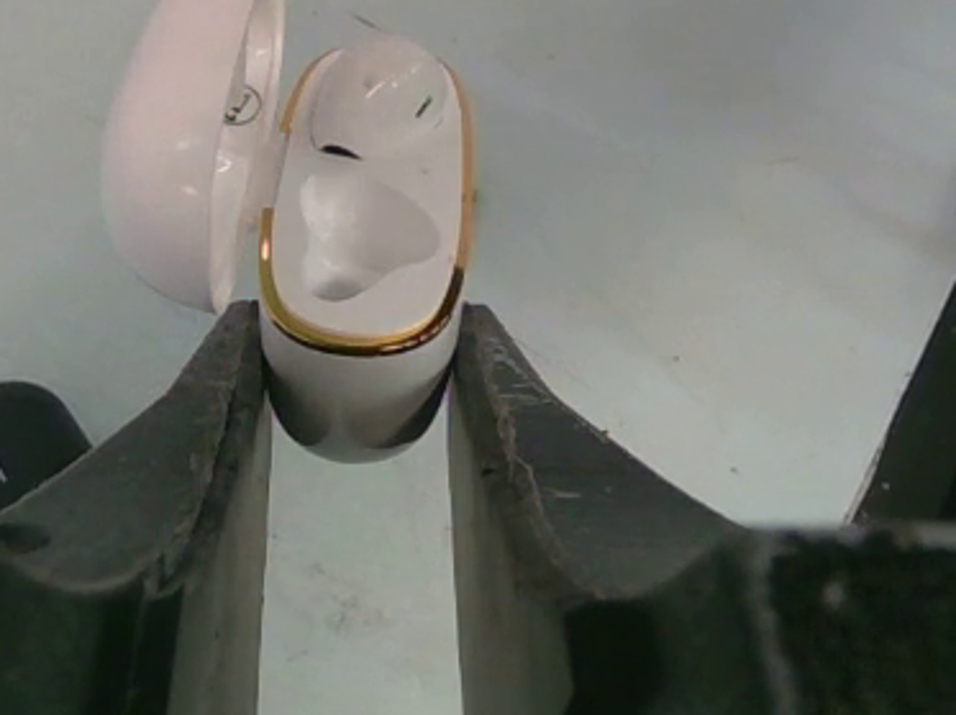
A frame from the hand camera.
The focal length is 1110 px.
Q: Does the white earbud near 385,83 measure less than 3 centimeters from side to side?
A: Yes
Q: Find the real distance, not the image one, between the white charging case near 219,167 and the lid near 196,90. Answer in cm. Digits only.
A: 0.9
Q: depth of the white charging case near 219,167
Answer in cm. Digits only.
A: 10.9
